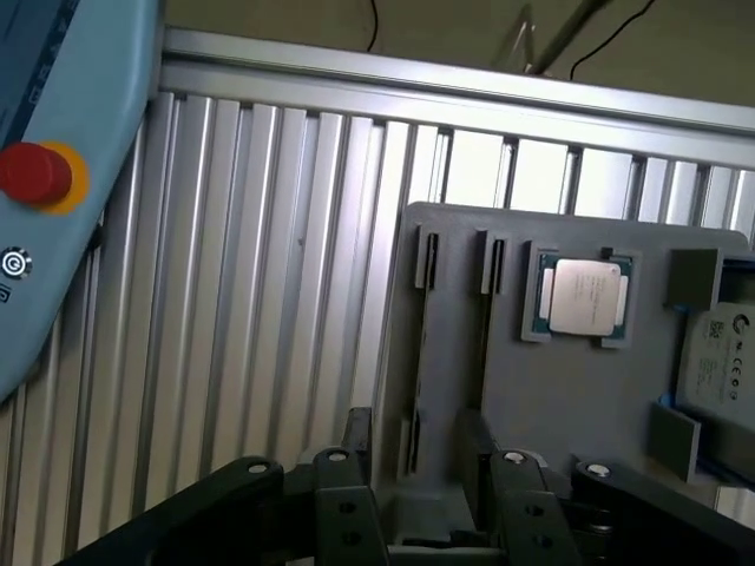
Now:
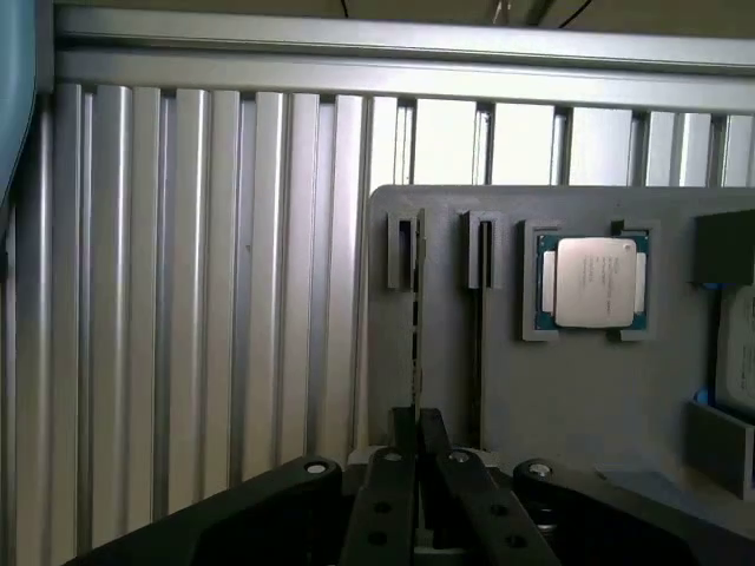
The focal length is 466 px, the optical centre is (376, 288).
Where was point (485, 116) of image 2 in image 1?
[509, 148]
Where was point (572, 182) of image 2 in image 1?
[576, 211]
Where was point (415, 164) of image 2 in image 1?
[447, 185]
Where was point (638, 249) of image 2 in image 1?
[622, 272]
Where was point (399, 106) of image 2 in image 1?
[438, 134]
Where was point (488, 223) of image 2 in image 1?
[502, 241]
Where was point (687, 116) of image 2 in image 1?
[677, 163]
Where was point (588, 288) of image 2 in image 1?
[579, 301]
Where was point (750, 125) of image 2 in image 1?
[730, 176]
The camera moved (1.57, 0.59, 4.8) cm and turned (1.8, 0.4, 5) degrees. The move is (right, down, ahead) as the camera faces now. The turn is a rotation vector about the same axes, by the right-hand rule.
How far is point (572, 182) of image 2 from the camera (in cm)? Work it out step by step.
In image 1: (576, 211)
Lens distortion: small
Corrected for the turn = (576, 211) rotated by (-1.8, -0.4, -5) degrees = (564, 209)
Disparity in y = 209 - 182 = 27 px
Pixels from centre = 209 - 288 = -79 px
Depth = (focal length * move down - pixels from centre * move ahead) / disparity = (466 * 0.59 - (-79) * 4.8) / 27 = (274.94 - (-379.2)) / 27 = 654.14 / 27 = 24.2 cm
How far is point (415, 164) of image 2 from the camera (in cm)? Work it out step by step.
In image 1: (447, 185)
Lens distortion: small
Corrected for the turn = (447, 185) rotated by (-1.8, -0.4, -5) degrees = (435, 195)
Disparity in y = 195 - 164 = 31 px
Pixels from centre = 195 - 288 = -93 px
Depth = (focal length * move down - pixels from centre * move ahead) / disparity = (466 * 0.59 - (-93) * 4.8) / 31 = (274.94 - (-446.4)) / 31 = 721.34 / 31 = 23.3 cm
